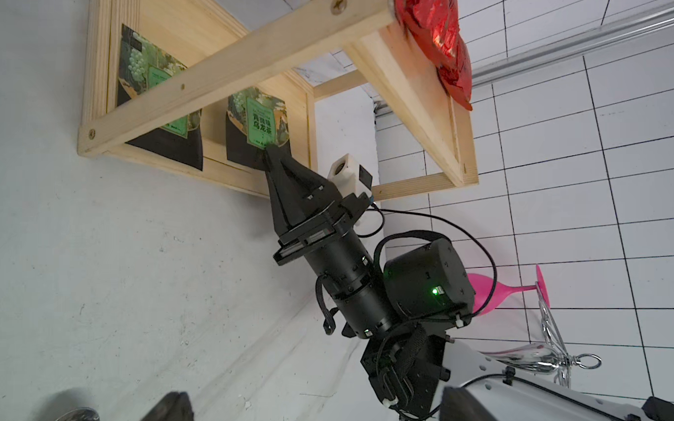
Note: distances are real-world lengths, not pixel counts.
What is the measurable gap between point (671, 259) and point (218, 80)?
782 millimetres

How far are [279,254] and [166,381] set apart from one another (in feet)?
0.44

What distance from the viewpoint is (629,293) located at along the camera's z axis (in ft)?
2.08

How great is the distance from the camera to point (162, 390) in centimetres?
25.5

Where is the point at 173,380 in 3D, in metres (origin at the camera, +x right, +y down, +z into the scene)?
(-0.137, 0.134, 0.265)

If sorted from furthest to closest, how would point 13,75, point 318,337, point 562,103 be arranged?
point 562,103
point 318,337
point 13,75

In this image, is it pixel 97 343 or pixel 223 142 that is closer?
pixel 97 343

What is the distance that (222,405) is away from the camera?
0.31 meters

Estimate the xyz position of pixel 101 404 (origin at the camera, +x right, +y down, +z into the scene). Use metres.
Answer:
(-0.163, 0.126, 0.214)

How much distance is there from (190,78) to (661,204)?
31.05 inches

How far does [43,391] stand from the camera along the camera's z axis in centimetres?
18.6

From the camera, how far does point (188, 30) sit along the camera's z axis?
30.6 cm

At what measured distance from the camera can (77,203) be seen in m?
0.22

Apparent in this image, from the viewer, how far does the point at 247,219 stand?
14.86 inches

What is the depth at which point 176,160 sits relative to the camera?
27.0 cm

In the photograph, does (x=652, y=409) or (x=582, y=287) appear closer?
(x=652, y=409)

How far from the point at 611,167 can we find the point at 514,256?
0.743 ft

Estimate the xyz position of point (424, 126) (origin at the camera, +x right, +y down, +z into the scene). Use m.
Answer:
(0.063, -0.057, 0.249)

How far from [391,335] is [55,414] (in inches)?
9.84

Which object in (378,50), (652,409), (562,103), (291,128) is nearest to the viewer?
(378,50)

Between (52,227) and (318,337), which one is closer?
(52,227)

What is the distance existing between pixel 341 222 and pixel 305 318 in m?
0.22

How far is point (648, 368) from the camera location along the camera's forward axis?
60.7 centimetres
